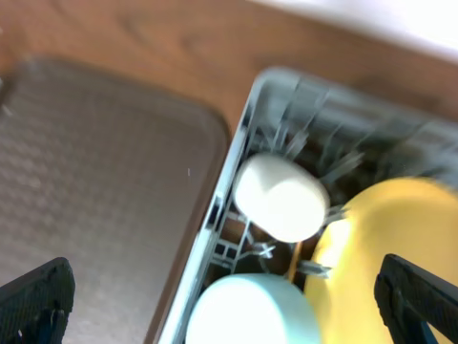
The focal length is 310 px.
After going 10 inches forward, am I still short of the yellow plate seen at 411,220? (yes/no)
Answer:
no
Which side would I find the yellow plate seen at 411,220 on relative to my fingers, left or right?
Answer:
right
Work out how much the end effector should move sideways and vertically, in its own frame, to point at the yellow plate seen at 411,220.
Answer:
right by 6.3 inches and down by 2.9 inches
